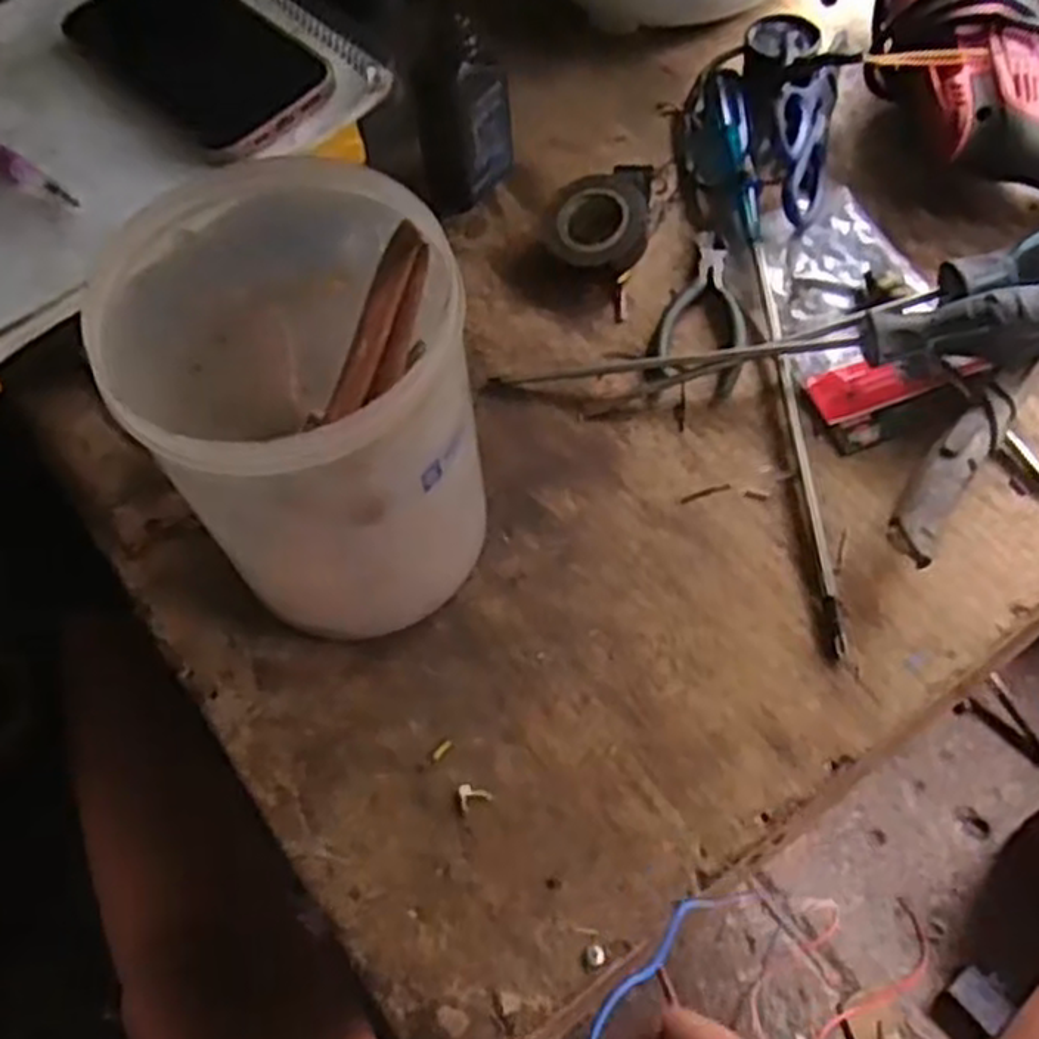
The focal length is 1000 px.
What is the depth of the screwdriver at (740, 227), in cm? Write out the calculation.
Edge pixels: (725, 67), (831, 657)
True span across the line of sight ≈ 33.3 cm
Span in pixels = √((831 − 725)² + (657 − 67)²) = 599 px
Distance = focal length × true span ÷ span in pixels = 1000 × 33.3 ÷ 599 = 55.6 cm
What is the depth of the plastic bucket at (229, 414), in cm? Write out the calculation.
Edge pixels: (308, 156), (308, 631)
True span across the line of sight ≈ 20.8 cm
Span in pixels = 631 − 156 = 475 px
Distance = focal length × true span ÷ span in pixels = 1000 × 20.8 ÷ 475 = 43.8 cm
